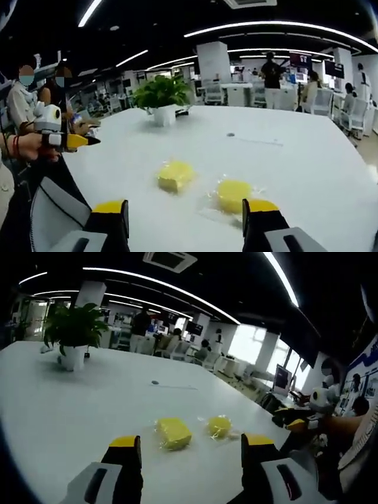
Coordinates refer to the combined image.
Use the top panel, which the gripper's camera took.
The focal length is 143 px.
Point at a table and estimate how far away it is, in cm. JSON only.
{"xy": [306, 161], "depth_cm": 35.7}
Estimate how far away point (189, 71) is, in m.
5.40
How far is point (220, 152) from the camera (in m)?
0.53
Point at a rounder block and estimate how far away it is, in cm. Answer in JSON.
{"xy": [234, 195], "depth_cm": 27.8}
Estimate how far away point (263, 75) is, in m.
2.34
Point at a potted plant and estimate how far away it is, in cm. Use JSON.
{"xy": [161, 95], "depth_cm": 79.1}
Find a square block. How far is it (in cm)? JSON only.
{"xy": [176, 174], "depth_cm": 37.7}
